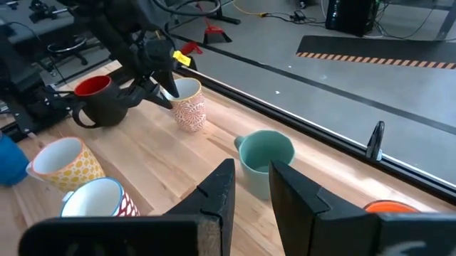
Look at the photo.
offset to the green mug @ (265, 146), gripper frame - right by 2 inches, down by 5 inches, forward by 11 inches
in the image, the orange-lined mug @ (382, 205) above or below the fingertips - below
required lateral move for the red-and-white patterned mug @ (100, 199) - left
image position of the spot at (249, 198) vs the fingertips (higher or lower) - lower
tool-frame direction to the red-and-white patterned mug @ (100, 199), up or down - down
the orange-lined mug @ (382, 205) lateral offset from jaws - right by 7 inches
